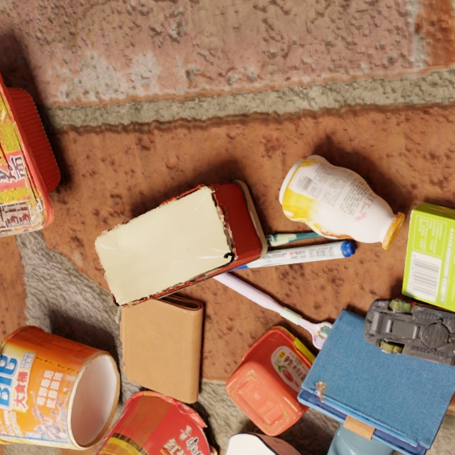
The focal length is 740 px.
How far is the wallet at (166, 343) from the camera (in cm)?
86.2
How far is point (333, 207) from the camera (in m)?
0.628
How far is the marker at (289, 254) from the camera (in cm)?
73.8
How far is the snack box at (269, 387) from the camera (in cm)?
77.2
